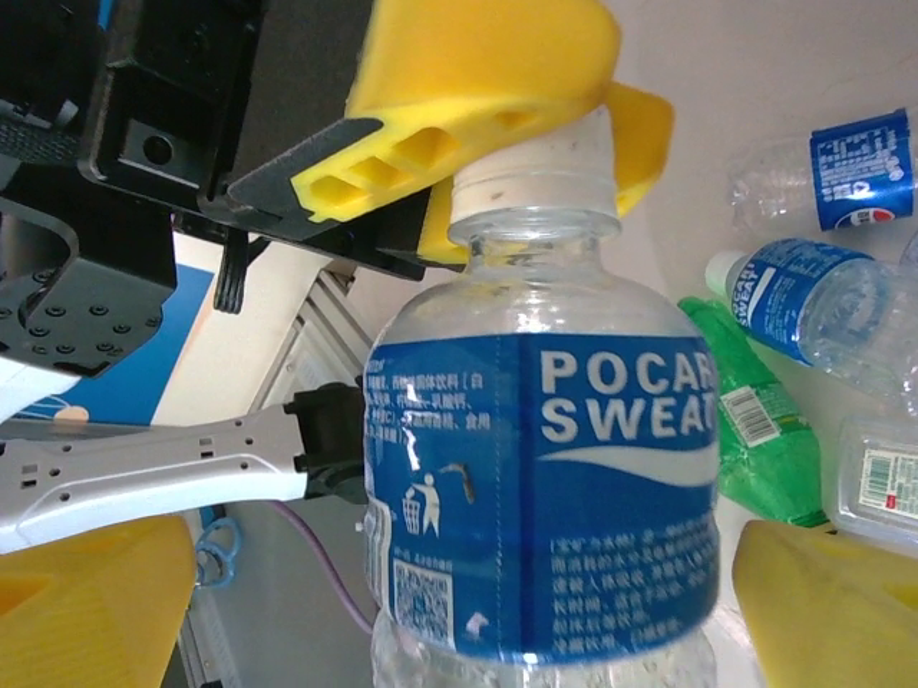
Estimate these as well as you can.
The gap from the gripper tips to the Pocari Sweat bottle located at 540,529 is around 2.2 cm.
